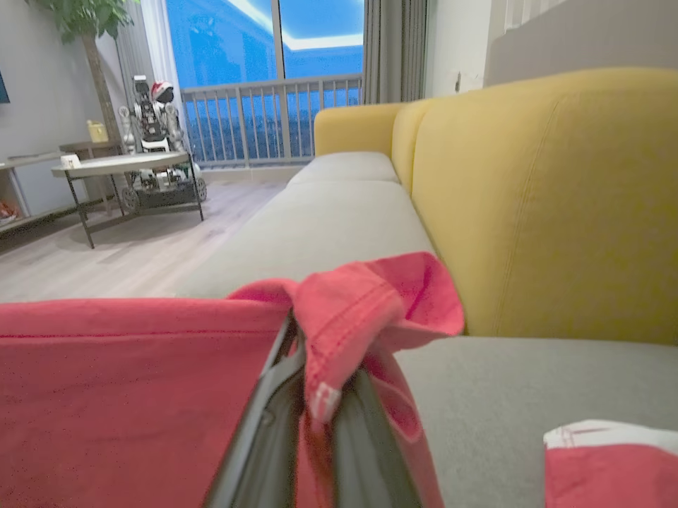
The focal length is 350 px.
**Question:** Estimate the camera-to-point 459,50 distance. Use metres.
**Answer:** 1.84 m.

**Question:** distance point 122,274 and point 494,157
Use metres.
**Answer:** 1.59 m.

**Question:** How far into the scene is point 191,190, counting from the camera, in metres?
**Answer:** 2.63 m.

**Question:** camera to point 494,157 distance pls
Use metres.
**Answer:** 0.53 m.

